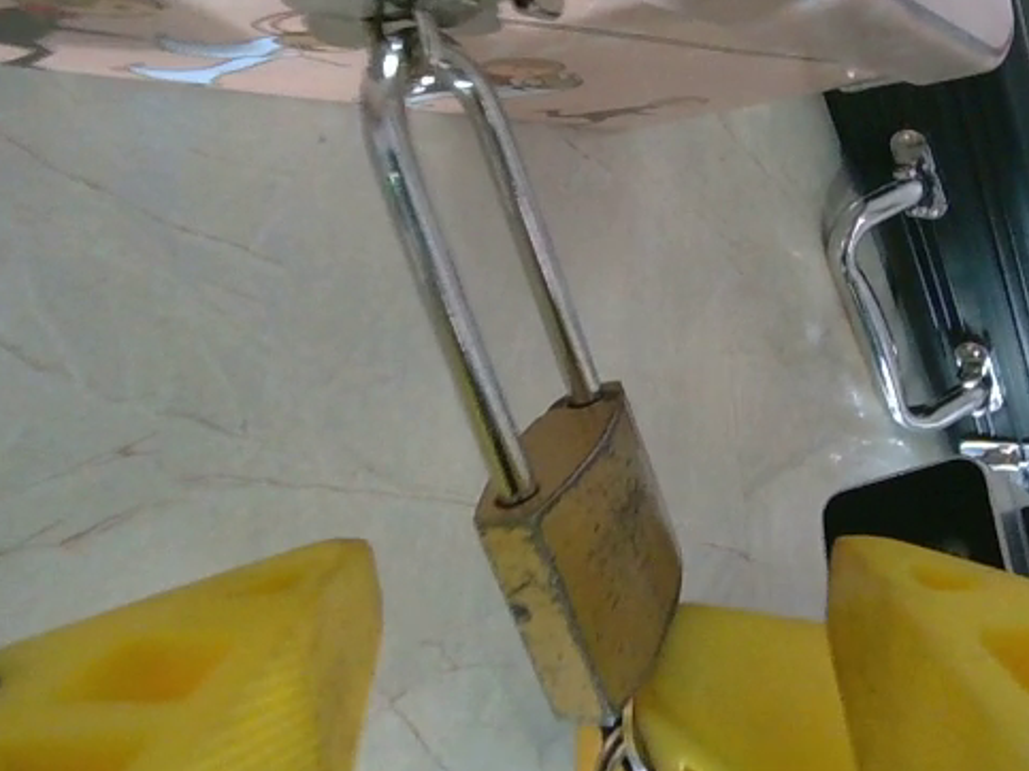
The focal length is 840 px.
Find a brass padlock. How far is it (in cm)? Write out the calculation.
Position in the image: (572, 522)
Endpoints: (394, 22), (633, 692)
Size in the image = sqrt((633 - 394)^2 + (692 - 22)^2) = 711 px
Actual size ≈ 7.8 cm
Distance = focal length * actual size / size in the image = 840 * 7.8 / 711 = 9.2 cm
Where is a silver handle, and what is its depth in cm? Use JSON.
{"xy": [917, 192], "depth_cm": 28.0}
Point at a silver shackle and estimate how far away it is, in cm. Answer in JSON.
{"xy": [410, 52], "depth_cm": 8.4}
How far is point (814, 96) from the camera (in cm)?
29.2
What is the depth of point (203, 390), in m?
0.120
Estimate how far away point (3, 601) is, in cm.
10.0
